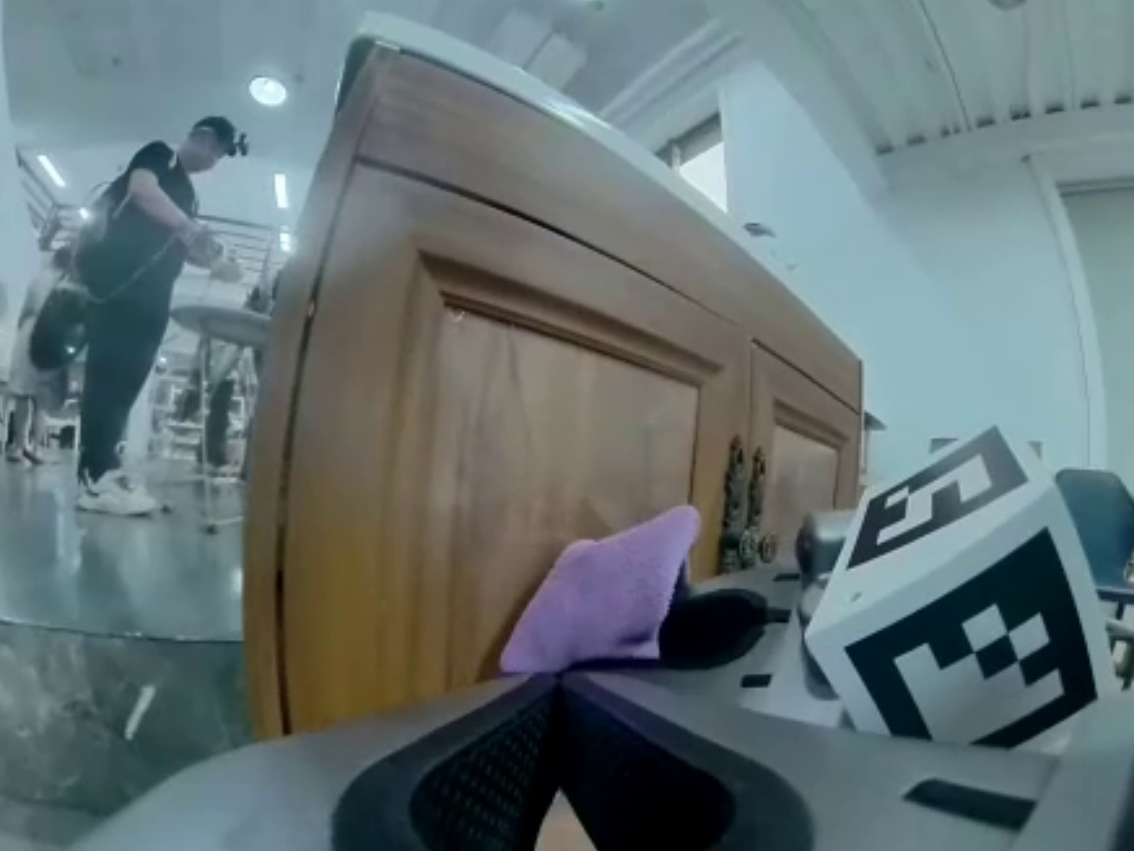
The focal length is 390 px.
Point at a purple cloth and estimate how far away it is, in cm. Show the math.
Pixel: (603, 598)
Edge pixels: (594, 541), (609, 657)
Size in pixels = √((609 − 594)² + (657 − 541)²) = 117 px
Actual size ≈ 4.9 cm
Depth = focal length × actual size ÷ size in pixels = 390 × 4.9 ÷ 117 = 16.3 cm
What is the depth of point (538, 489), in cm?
18.7
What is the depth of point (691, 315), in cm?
22.8
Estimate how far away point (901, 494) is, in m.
0.099
